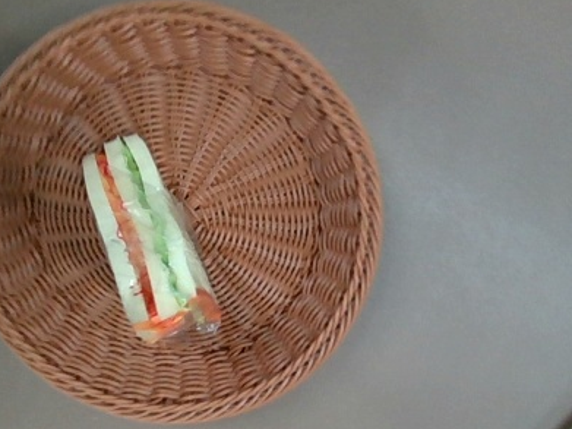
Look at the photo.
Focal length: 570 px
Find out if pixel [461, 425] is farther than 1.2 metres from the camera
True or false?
false
